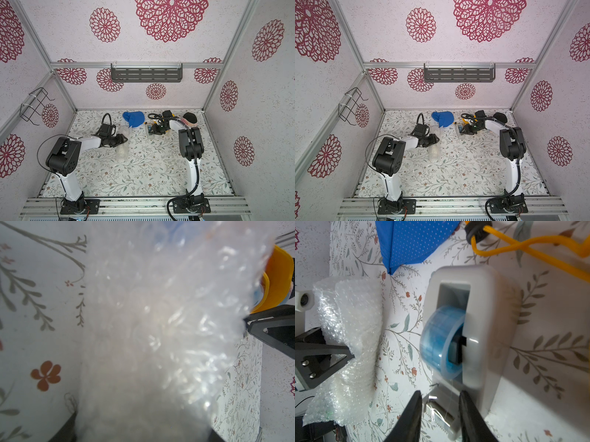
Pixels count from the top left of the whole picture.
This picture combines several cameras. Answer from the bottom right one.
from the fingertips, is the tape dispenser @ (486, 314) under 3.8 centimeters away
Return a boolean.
false

